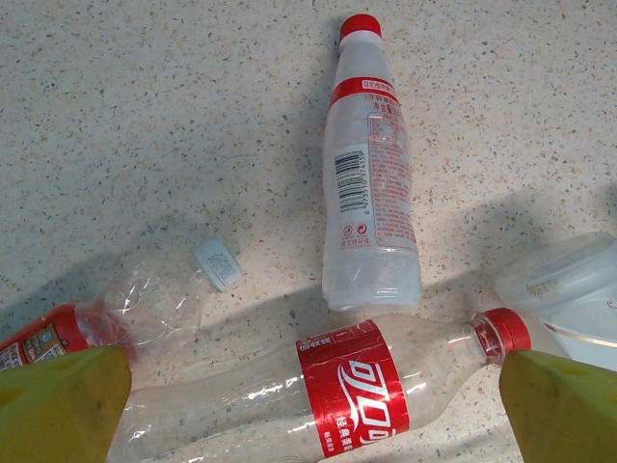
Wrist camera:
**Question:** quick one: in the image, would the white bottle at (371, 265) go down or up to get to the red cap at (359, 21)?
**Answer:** Up

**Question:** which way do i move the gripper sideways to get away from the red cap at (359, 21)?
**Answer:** Left

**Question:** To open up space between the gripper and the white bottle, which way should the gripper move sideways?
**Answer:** Left

